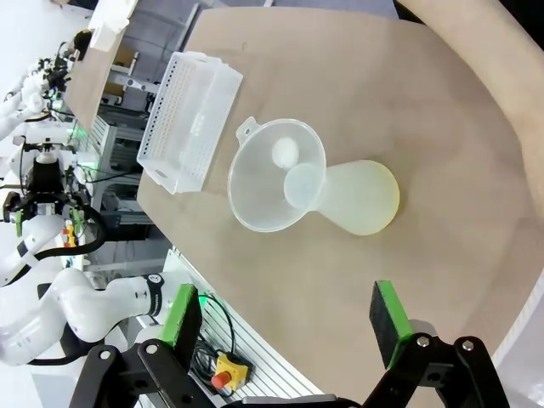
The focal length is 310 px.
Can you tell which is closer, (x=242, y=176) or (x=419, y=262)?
(x=242, y=176)

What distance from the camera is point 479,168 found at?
326 mm

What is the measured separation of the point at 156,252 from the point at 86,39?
1715 millimetres

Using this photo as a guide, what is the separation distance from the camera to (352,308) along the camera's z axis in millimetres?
431

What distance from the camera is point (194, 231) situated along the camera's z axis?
675 millimetres

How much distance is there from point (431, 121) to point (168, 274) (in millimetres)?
785

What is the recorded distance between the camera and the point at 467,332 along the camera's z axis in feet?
1.054

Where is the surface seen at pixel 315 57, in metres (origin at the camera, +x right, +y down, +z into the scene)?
(0.071, -0.264, 0.486)

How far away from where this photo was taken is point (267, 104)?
0.551 meters

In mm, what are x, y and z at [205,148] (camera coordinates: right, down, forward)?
(-144, -128, 620)

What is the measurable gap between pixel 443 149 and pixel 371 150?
10.6cm

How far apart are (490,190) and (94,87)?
1693 mm

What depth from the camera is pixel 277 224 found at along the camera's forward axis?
0.807 ft

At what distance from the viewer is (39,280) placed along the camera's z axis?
2.721 metres

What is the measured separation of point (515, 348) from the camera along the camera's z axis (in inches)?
10.84

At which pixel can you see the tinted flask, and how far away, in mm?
[361,200], 331 mm

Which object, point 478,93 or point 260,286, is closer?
point 478,93

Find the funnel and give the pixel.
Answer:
(275, 175)
